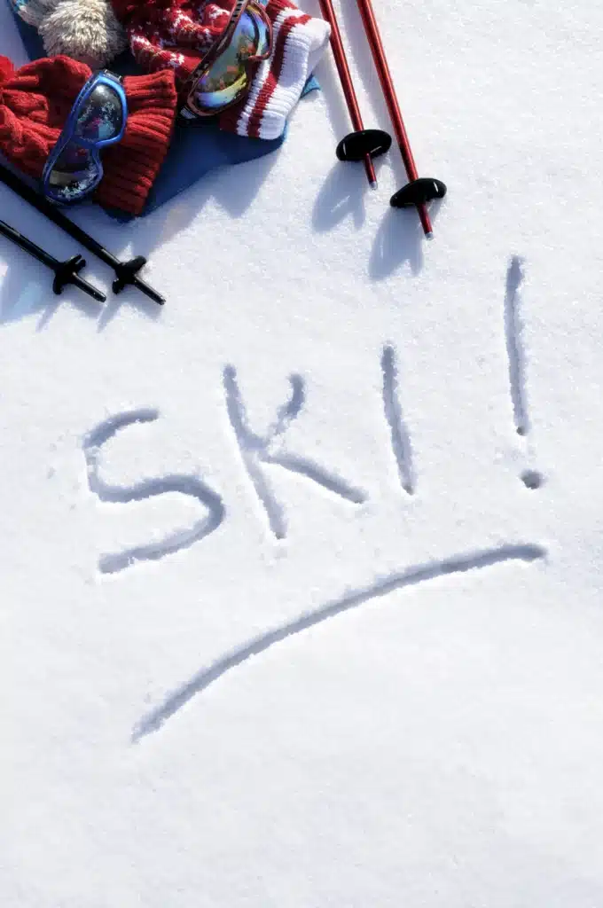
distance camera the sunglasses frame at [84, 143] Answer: 145 cm
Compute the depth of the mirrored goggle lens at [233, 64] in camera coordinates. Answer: 148 cm
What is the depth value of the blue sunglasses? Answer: 145 cm
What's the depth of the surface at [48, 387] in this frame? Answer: 149 cm
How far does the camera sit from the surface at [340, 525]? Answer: 146 cm
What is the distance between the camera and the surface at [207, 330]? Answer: 150 cm
